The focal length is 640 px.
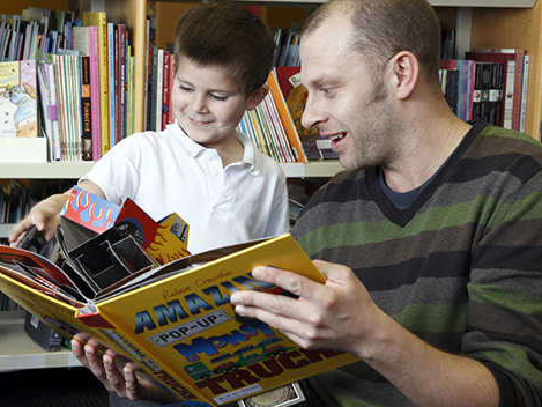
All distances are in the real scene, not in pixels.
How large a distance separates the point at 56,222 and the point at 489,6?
64.2 inches

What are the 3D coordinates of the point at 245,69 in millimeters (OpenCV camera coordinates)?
(-56, -292, 1402)

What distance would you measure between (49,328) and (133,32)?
2.94 ft

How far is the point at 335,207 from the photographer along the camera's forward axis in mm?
1136

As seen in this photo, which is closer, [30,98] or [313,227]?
[313,227]

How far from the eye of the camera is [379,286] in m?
1.01

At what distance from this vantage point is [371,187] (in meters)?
1.10

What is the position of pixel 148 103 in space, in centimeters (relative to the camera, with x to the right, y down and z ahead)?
(-37, -30, 190)

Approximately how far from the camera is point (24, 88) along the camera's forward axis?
178 cm

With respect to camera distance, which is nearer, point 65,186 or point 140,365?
point 140,365

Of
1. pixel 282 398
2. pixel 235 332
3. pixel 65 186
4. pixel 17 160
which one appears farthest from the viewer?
pixel 65 186

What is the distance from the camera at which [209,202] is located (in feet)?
4.72

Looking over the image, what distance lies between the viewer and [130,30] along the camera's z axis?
1.86m

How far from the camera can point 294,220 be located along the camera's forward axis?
2055 millimetres

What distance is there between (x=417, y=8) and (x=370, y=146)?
23 centimetres

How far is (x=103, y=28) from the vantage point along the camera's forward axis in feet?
5.89

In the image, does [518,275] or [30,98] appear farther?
[30,98]

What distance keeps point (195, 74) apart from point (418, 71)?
516 millimetres

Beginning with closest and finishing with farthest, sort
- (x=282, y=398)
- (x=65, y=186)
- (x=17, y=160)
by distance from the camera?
(x=282, y=398) → (x=17, y=160) → (x=65, y=186)

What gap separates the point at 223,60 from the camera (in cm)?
137

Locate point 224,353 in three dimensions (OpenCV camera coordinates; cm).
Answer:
(-6, 19, 81)

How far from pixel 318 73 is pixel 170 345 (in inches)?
20.4

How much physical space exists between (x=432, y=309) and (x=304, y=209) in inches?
13.5
